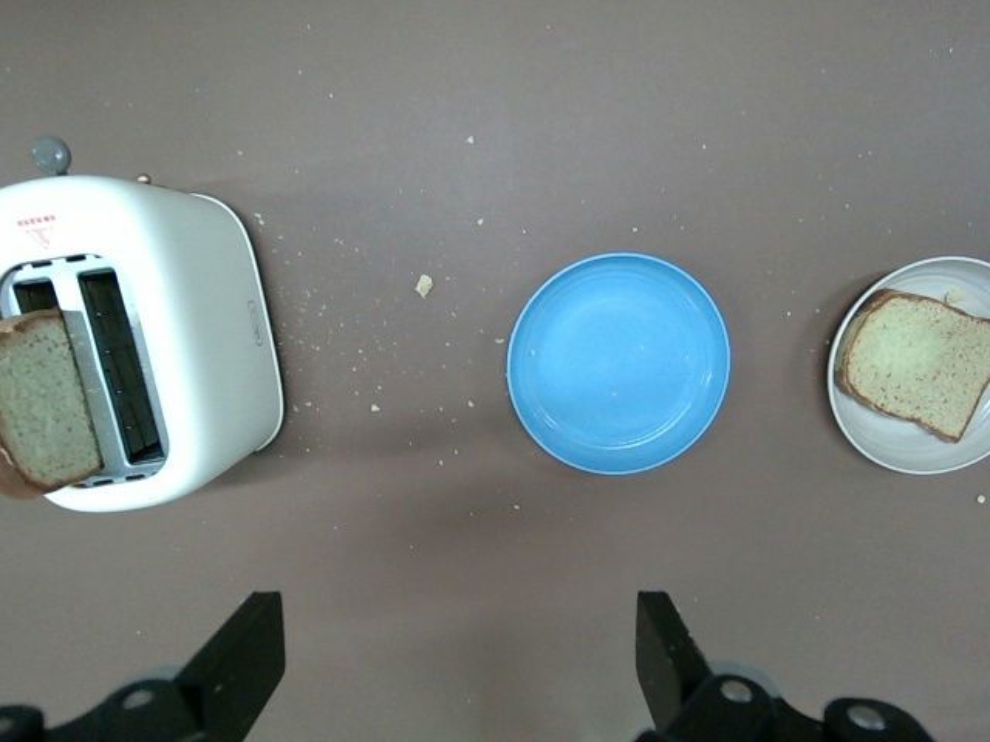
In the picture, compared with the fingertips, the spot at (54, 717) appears lower.
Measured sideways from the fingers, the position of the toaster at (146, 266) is 215 mm to the left.
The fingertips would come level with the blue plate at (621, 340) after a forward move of 389 mm.
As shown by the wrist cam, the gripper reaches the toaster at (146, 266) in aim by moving up.
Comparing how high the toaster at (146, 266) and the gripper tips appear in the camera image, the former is higher.
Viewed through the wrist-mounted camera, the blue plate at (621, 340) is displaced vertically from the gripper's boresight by 62 mm up.
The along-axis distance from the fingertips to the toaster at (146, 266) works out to 225 mm.
